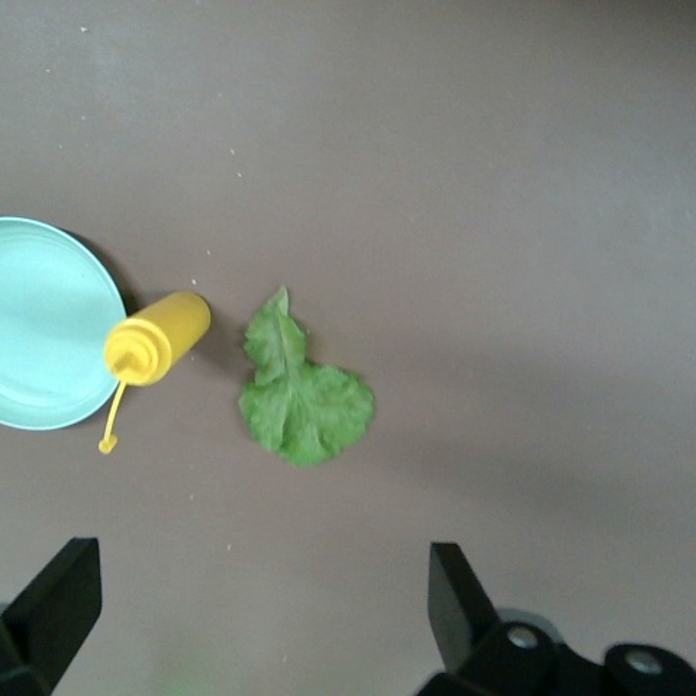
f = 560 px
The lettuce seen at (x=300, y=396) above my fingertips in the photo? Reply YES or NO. YES.
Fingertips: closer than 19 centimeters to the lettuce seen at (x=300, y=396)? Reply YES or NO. NO.
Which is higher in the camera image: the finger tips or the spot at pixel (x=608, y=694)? The finger tips.
